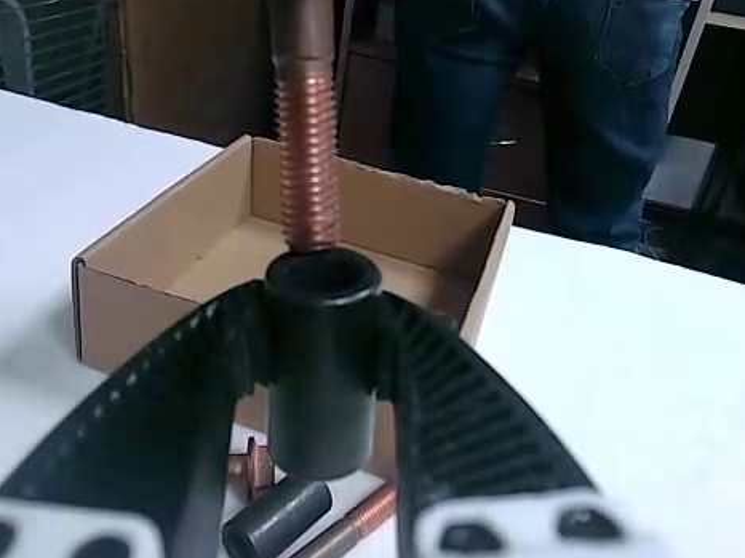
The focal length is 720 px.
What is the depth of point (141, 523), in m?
0.078
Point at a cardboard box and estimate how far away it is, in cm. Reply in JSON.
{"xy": [205, 239], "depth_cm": 39.0}
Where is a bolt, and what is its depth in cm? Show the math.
Position in the image: (251, 467)
Endpoints: (243, 454), (269, 487)
Size in pixels = √((269 - 243)² + (487 - 454)²) = 42 px
Real size ≈ 1.6 cm
Depth = focal length × real size / size in pixels = 720 × 1.6 / 42 = 27.4 cm
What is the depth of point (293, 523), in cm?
24.6
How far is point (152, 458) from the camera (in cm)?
8.9
